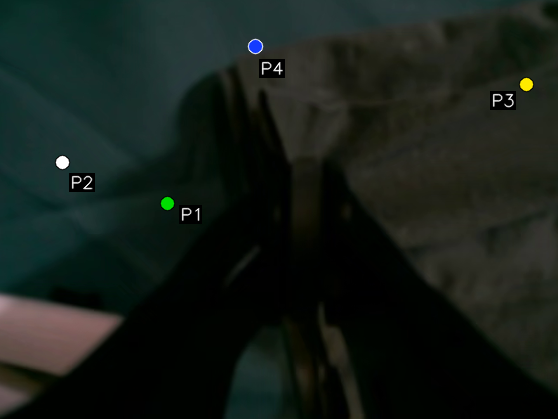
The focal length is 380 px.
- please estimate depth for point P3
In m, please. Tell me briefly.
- The z-distance from the camera to point P3 is 0.131 metres.
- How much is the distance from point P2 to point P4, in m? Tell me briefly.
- Going straight from point P2 to point P4 covers 0.077 metres.
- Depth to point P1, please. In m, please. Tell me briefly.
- In this image, the depth of point P1 is roughly 0.141 metres.
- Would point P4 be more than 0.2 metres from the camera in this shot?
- nope
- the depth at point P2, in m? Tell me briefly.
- The camera sees point P2 at a depth of 0.136 metres.
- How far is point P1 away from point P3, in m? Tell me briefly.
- A string stretched from point P1 to point P3 would measure 0.135 metres.
